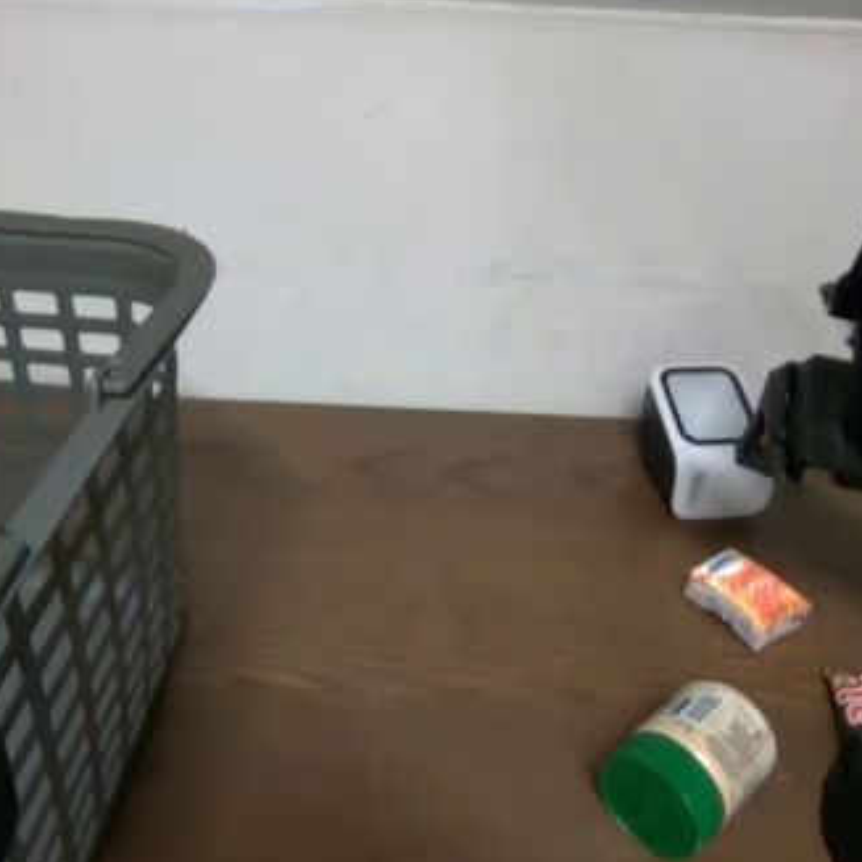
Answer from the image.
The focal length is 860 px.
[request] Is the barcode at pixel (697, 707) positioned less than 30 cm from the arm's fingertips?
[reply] no
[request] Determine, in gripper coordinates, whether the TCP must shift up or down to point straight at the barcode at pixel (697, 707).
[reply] down
